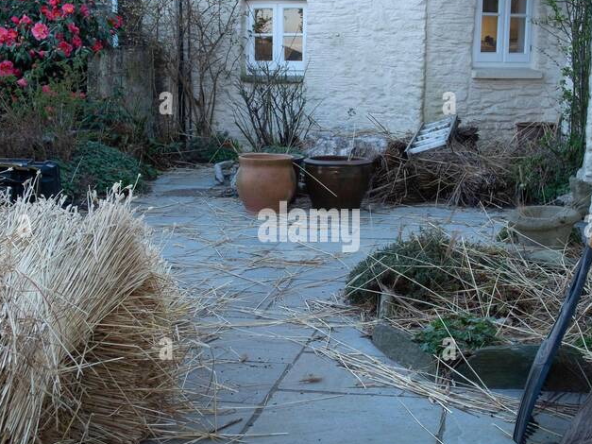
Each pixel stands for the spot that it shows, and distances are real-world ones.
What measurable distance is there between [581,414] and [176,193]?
7.37 m

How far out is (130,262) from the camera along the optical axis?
12.4ft

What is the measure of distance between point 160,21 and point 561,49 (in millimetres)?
5756

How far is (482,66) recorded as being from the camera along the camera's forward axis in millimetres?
11734

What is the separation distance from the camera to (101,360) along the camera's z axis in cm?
347

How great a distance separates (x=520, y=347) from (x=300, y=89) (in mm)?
8392

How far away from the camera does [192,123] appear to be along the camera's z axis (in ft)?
41.9

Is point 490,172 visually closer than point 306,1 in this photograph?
Yes

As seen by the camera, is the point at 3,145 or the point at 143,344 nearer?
the point at 143,344

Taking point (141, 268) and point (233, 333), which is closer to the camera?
point (141, 268)

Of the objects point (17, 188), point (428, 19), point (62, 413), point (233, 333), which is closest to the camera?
point (62, 413)

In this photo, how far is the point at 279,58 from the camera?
12.7 m

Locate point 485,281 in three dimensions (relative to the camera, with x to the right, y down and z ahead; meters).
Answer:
(1.17, 0.36, 5.30)

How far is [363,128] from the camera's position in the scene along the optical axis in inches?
470

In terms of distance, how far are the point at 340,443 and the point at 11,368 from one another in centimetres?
148

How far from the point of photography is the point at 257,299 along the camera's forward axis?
5.77 meters

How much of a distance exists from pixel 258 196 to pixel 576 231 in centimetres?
348

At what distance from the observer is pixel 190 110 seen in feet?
41.9

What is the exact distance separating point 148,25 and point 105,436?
32.2 ft

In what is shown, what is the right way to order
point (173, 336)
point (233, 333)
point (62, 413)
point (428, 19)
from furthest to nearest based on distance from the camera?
point (428, 19) → point (233, 333) → point (173, 336) → point (62, 413)

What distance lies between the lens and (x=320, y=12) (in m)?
12.2

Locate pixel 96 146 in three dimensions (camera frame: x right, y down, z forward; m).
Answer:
(-2.19, -0.82, 9.63)

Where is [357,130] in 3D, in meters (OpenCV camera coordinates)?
(0.82, -1.21, 11.66)
